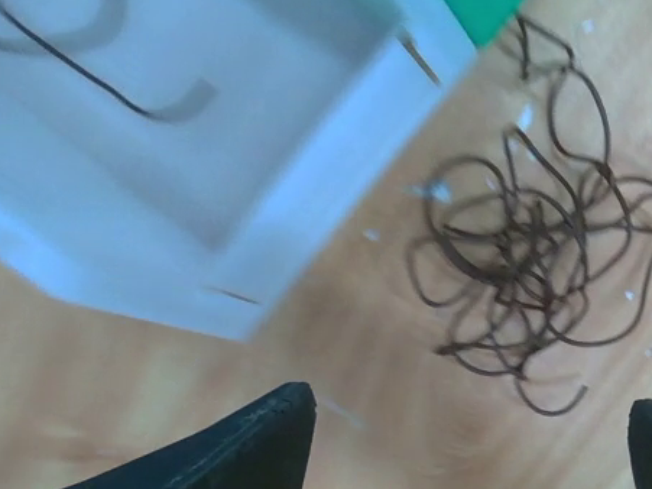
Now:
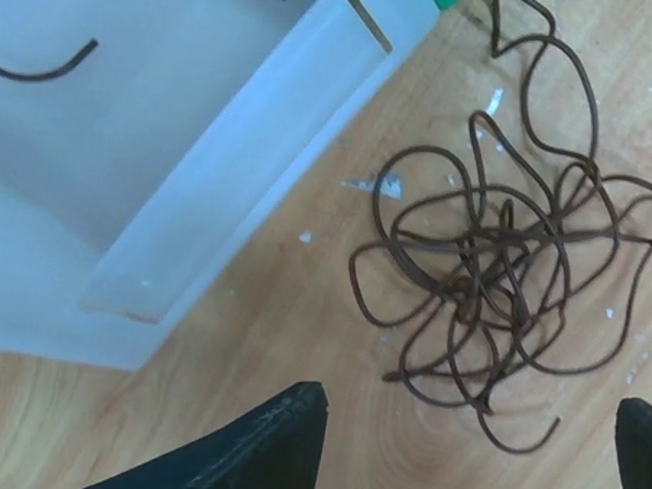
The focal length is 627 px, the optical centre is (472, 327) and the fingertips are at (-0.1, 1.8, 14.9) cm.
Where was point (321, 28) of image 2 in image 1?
[381, 68]
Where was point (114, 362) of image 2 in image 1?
[225, 333]
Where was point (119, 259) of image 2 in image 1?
[227, 255]
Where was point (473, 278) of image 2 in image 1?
[509, 266]
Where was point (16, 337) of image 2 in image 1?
[152, 310]
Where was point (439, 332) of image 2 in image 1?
[482, 312]
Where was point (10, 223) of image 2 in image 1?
[152, 229]
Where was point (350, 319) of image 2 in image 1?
[408, 301]
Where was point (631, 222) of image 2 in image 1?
[645, 215]
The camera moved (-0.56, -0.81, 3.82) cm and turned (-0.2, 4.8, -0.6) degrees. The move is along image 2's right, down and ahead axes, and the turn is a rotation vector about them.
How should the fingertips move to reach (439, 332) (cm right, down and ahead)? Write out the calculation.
In image 1: (482, 312)
Lens distortion: small
With the camera's turn undone = (482, 312) rotated by (0.2, -4.8, 0.6) degrees = (430, 310)
Shift in y = 310 − 332 = -22 px
Pixels from centre = 310 − 327 = -17 px
Depth = (focal length × move down − pixels from centre × move ahead) / shift = (627 × (-0.81) − (-17) × 3.82) / (-22) = (-507.87 − (-64.94)) / (-22) = -442.93 / (-22) = 20.1 cm
Right of the camera = (x − centre x) × depth / focal length = (439 − 472) × 20.1 / 627 = -1.1 cm
Down from the camera = (y − centre y) × depth / focal length = (332 − 327) × 20.1 / 627 = 0.2 cm
Offset = (right, down, depth) − fingertips = (-1.1, 0.2, 20.1) − (-0.1, 1.8, 14.9) = (-1.0, -1.6, 5.2) cm
Between the fingers? no
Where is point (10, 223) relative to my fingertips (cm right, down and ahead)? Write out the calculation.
In image 1: (152, 229)
Lens distortion: small
With the camera's turn undone = (152, 229) rotated by (0.2, -4.8, 0.6) degrees = (84, 218)
Shift in x = 84 − 10 = 74 px
Pixels from centre = 84 − 472 = -388 px
Depth = (focal length × move right − pixels from centre × move ahead) / shift = (627 × (-0.56) − (-388) × 3.82) / 74 = (-351.12 − (-1482.16)) / 74 = 1131.04 / 74 = 15.3 cm
Right of the camera = (x − centre x) × depth / focal length = (10 − 472) × 15.3 / 627 = -11.3 cm
Down from the camera = (y − centre y) × depth / focal length = (223 − 327) × 15.3 / 627 = -2.5 cm
Offset = (right, down, depth) − fingertips = (-11.3, -2.5, 15.3) − (-0.1, 1.8, 14.9) = (-11.2, -4.3, 0.4) cm
Between the fingers? no
